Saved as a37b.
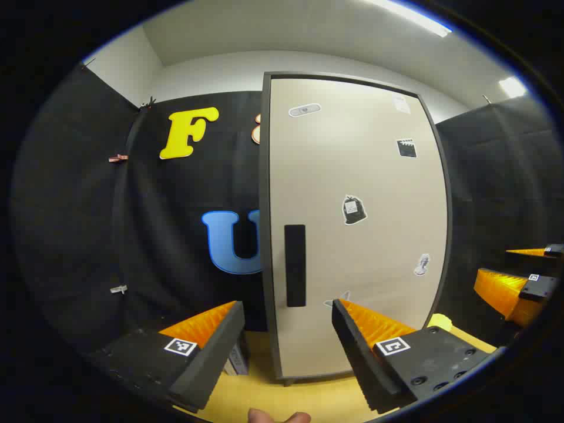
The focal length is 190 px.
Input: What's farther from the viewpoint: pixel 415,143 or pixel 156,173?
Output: pixel 156,173
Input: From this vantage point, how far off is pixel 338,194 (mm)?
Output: 296
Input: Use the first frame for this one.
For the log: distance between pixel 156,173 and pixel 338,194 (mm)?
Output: 822
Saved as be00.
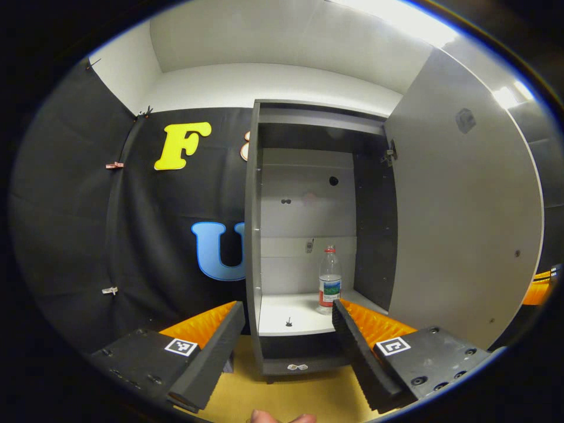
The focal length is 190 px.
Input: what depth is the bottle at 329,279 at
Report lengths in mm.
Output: 465
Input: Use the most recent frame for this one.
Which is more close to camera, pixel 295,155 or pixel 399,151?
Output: pixel 399,151
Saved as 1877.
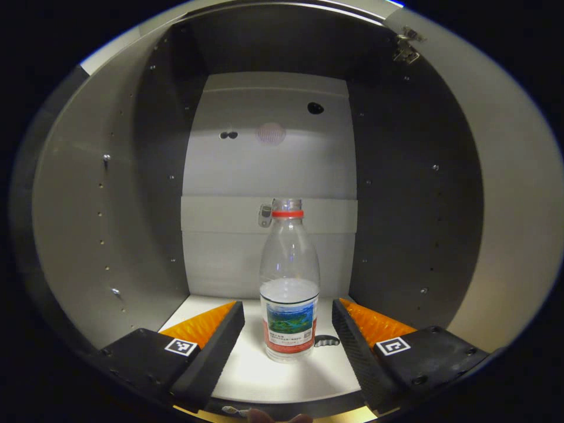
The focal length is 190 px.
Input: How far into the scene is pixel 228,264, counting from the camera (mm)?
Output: 355
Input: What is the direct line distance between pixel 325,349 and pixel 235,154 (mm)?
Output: 420
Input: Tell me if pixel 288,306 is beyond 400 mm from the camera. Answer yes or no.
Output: no
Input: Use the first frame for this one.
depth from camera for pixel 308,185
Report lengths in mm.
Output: 298
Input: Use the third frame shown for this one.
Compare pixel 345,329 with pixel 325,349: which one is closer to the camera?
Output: pixel 345,329
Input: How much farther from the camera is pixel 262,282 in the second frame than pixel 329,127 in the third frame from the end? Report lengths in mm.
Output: 342
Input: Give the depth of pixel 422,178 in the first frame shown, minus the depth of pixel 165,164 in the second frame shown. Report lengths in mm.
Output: -495
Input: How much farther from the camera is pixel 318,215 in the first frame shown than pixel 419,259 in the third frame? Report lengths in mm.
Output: 119
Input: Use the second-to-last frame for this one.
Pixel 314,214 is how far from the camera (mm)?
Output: 685
